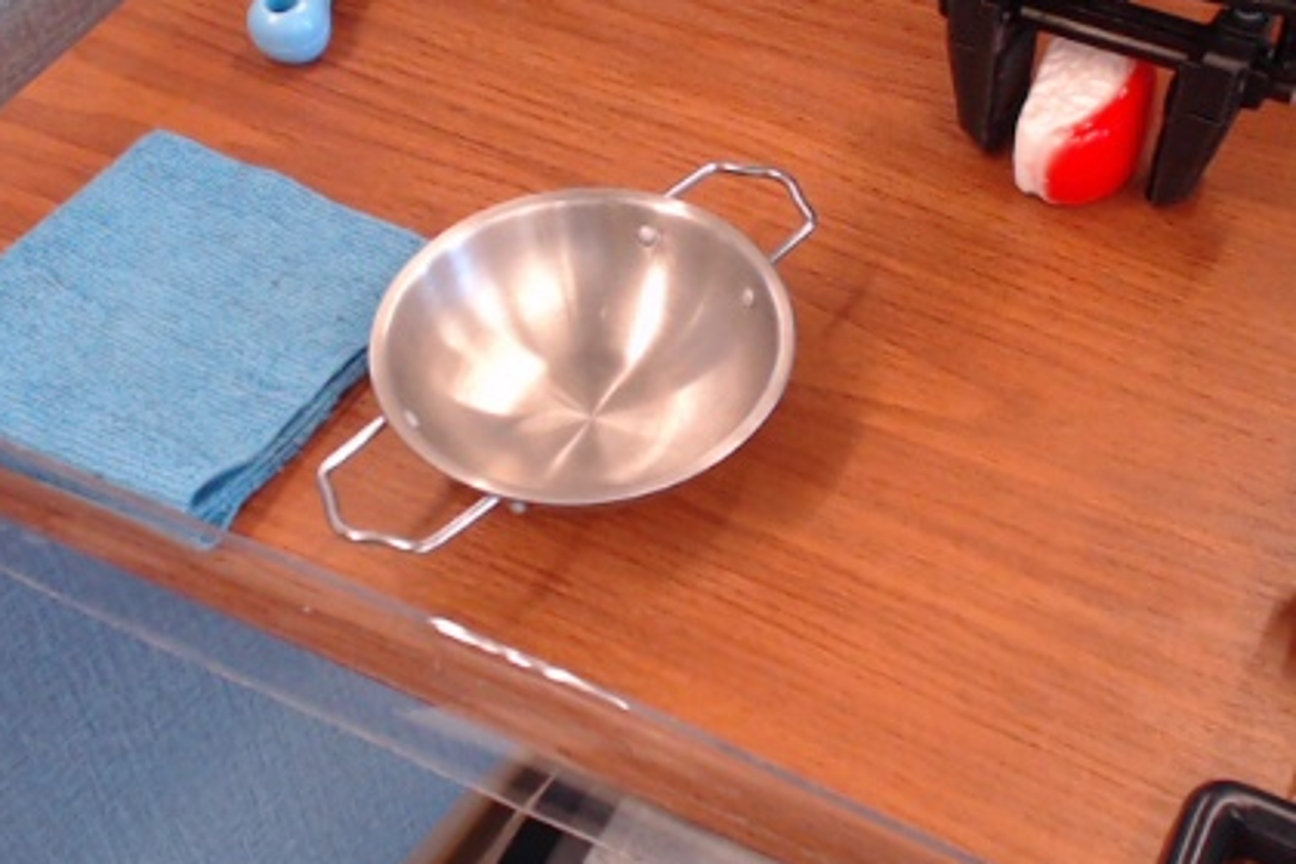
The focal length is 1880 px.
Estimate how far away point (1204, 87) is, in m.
0.47
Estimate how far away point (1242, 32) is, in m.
0.47
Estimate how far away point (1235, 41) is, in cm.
46.7
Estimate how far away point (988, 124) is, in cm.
51.5
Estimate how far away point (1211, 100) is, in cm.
47.0
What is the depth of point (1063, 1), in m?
0.49
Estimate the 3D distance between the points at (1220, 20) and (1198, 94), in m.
0.02
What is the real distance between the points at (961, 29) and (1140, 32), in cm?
4.7
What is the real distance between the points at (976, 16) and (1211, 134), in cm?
6.8
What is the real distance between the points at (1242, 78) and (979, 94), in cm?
7.1
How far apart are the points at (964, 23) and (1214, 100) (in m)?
0.07
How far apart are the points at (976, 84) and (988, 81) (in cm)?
0.4
